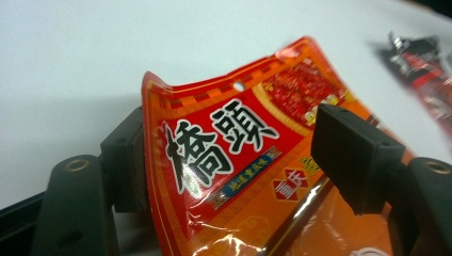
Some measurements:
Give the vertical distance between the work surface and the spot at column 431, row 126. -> 0.0 centimetres
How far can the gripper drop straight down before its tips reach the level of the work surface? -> 2.0 centimetres
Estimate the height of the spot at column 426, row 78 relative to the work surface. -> 1.7 centimetres
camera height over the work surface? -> 10.1 centimetres
